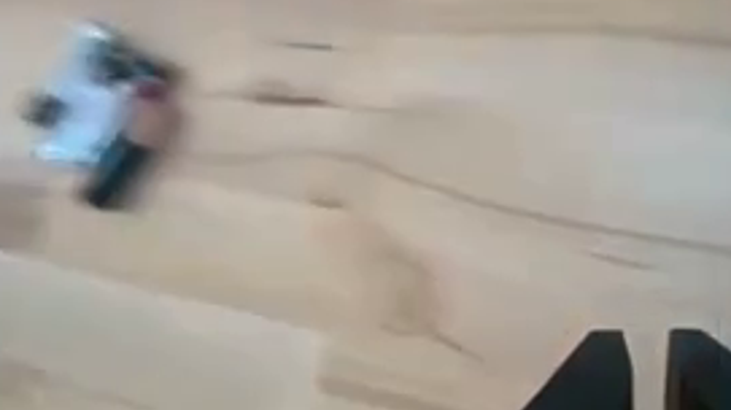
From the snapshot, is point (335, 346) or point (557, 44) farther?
point (335, 346)

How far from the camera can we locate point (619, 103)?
27.2 centimetres

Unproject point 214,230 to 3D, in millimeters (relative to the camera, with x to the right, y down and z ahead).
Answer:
(-55, 10, 356)

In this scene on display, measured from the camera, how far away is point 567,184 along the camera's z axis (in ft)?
0.912

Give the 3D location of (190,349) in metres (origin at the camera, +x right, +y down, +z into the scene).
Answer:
(-0.064, 0.055, 0.355)

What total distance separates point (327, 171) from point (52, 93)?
0.438 feet

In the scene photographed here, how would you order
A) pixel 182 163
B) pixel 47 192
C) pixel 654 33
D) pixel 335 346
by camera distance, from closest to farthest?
pixel 654 33, pixel 335 346, pixel 182 163, pixel 47 192

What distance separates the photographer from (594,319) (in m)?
0.267

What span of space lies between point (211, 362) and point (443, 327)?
9.9 cm

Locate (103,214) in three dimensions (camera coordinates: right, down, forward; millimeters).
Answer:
(-103, 4, 390)

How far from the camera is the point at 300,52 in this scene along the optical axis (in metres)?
0.345

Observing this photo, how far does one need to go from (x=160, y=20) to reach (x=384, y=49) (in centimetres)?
11.1

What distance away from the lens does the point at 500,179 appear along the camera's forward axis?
0.292 m

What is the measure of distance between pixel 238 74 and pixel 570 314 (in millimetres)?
166

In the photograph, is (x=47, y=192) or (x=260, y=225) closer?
(x=260, y=225)

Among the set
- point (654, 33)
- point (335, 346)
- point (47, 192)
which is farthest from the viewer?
point (47, 192)

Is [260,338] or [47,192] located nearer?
[260,338]

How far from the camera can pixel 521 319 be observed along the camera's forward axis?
0.920 ft

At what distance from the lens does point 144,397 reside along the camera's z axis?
0.365 metres

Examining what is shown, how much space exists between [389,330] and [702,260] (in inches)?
4.36

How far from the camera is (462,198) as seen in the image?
299 millimetres

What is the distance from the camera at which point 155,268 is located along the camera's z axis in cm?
37.1

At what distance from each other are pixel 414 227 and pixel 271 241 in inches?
2.40
